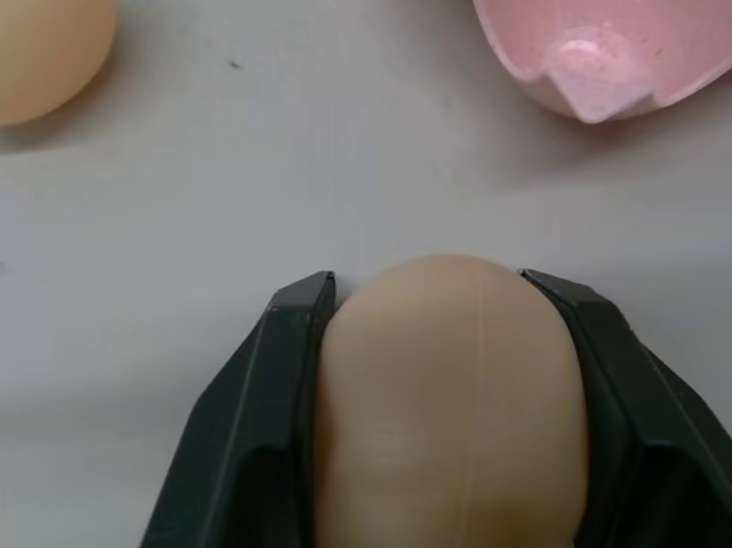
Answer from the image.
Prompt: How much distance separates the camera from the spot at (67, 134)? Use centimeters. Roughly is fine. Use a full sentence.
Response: The estimated depth of the spot at (67, 134) from the camera is 12 cm.

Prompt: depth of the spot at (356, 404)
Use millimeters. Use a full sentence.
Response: From where the picture was taken, the spot at (356, 404) is about 70 mm away.

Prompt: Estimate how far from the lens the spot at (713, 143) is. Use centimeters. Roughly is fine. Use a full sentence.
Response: Looking through the camera, the spot at (713, 143) is about 11 cm away.

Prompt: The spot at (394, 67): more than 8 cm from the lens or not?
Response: yes

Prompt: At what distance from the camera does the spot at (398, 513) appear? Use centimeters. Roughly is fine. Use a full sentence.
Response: The range from the camera to the spot at (398, 513) is 6 cm.

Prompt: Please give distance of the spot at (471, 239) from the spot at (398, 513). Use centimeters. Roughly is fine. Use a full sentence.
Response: The estimated distance from the spot at (398, 513) to the spot at (471, 239) is 5 cm.

